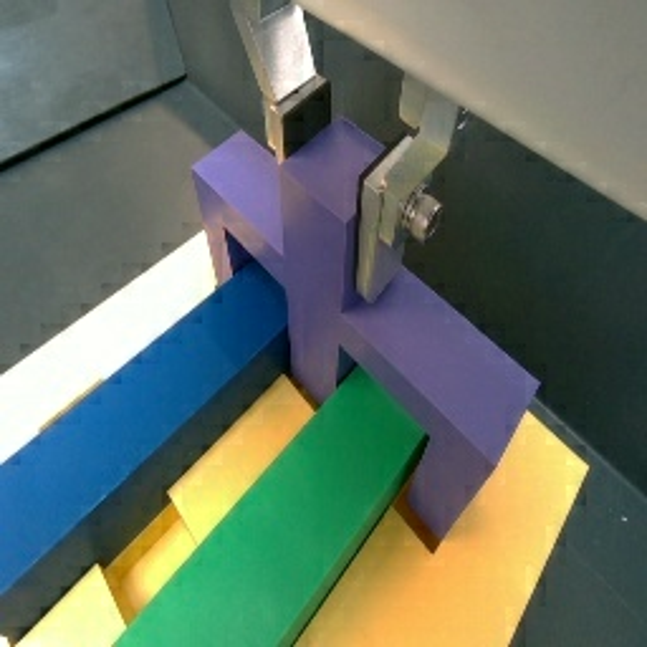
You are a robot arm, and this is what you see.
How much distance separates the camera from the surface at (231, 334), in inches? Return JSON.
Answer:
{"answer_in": 7.2}
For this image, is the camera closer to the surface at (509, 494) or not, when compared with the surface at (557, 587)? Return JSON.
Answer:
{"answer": true}
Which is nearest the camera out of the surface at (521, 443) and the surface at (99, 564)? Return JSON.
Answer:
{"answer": "surface at (99, 564)"}
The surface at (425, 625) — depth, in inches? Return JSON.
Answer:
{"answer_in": 6.1}
